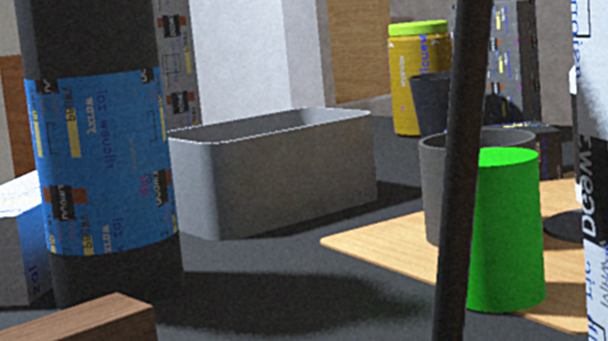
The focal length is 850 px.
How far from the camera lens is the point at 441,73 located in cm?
100.2

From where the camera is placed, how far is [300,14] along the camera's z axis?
6.762ft

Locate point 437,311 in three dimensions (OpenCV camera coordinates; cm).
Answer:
(4.9, 5.1, 31.1)

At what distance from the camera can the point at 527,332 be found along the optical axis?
469 mm

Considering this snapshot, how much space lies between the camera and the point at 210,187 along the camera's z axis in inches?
28.08

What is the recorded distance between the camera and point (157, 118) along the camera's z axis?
1.902 feet

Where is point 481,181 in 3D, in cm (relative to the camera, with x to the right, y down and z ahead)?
(10.1, 0.6, 48.3)

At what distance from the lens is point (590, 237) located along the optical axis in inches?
16.54

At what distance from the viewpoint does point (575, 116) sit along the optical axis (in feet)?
2.30

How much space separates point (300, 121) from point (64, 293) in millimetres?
361

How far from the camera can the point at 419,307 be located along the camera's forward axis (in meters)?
0.52
